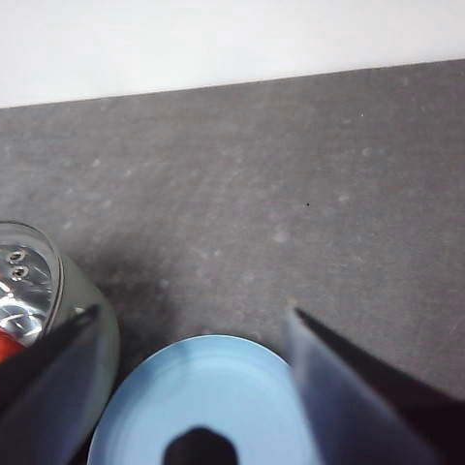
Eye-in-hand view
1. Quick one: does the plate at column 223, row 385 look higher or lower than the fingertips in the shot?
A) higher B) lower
B
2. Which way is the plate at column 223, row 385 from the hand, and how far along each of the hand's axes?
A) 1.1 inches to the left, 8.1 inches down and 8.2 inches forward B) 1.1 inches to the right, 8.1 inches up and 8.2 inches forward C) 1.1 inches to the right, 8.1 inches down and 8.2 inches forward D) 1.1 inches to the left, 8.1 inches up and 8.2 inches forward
C
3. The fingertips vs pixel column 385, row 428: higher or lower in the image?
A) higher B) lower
A
